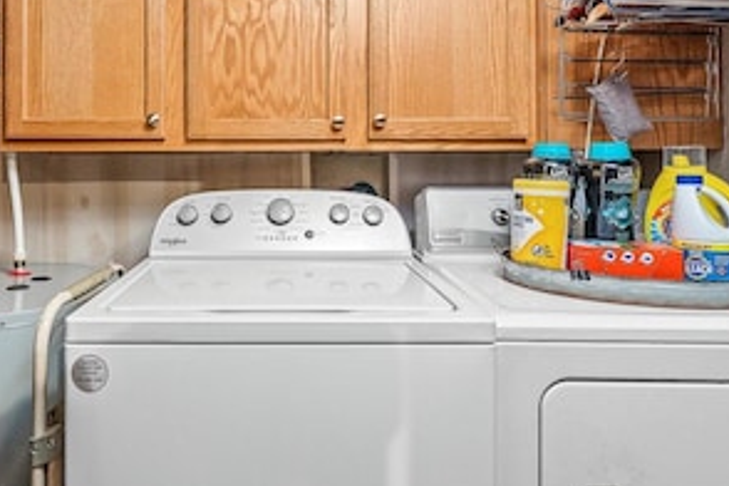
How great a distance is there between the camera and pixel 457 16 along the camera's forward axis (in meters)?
1.70

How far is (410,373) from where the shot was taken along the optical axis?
3.62 ft

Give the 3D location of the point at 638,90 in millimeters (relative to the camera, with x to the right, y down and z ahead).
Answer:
(687, -399, 1752)

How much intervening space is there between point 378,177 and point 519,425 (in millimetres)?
1042

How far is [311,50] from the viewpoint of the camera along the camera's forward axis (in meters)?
1.66

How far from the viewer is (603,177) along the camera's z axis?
5.10ft

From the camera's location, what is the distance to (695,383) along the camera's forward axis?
3.83ft

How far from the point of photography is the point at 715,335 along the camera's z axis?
1163 millimetres

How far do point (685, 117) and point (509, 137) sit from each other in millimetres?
443

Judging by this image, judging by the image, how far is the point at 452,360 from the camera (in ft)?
3.64

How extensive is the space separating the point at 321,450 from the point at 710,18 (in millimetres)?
1224

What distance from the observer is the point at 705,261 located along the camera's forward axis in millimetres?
1314

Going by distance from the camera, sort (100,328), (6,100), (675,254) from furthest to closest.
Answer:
(6,100) > (675,254) > (100,328)

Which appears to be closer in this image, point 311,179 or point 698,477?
point 698,477

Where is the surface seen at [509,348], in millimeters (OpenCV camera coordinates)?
(223, 157, 1138)

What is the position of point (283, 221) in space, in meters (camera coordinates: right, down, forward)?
(-0.22, -0.06, 1.74)

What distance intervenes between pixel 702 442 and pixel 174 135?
49.9 inches

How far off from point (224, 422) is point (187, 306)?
7.7 inches

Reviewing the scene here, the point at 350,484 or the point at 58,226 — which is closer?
the point at 350,484

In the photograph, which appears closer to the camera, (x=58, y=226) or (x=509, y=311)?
(x=509, y=311)

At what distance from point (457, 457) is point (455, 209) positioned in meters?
0.87

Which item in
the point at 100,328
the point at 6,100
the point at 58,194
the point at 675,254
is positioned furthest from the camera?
the point at 58,194

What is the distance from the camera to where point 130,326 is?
3.49ft
